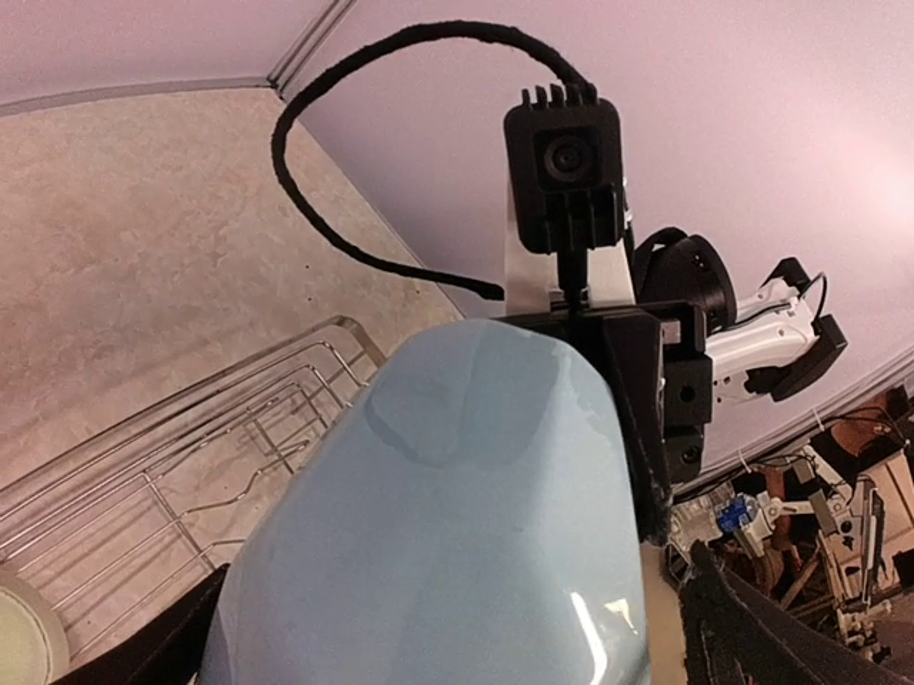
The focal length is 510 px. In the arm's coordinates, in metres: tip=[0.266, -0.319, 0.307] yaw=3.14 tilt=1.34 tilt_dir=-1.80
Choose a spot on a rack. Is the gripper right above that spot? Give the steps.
Rack: pixel (124, 520)
Where the gripper would land: (156, 659)
Gap right in the image ≈ -0.047 m
Gap up in the image ≈ 0.089 m
Image right, in the arm's axes = (cos(yaw), sin(yaw)) = (cos(3.14), sin(3.14)) = (-1.000, 0.002)
Image up, in the arm's axes = (-sin(yaw), cos(yaw)) = (-0.002, -1.000)
Move = gap right · image right + gap up · image up = -0.047 · (-1.000, 0.002) + 0.089 · (-0.002, -1.000) = (0.047, -0.089) m
New position = tip + move = (0.266, -0.319) + (0.047, -0.089) = (0.313, -0.408) m
Distance to move = √(0.047² + (-0.089)²) = 0.101 m
Lined up (within 0.02 m)? 0.101 ≥ 0.02, so no
